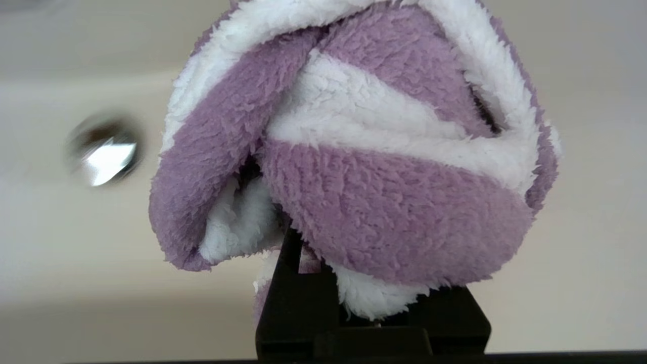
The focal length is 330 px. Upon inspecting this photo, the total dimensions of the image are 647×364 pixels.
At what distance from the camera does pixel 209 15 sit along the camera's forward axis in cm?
29.9

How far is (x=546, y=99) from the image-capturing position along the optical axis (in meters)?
0.261

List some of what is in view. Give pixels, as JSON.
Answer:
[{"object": "towel", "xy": [364, 166]}]

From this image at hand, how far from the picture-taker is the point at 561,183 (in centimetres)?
26.0
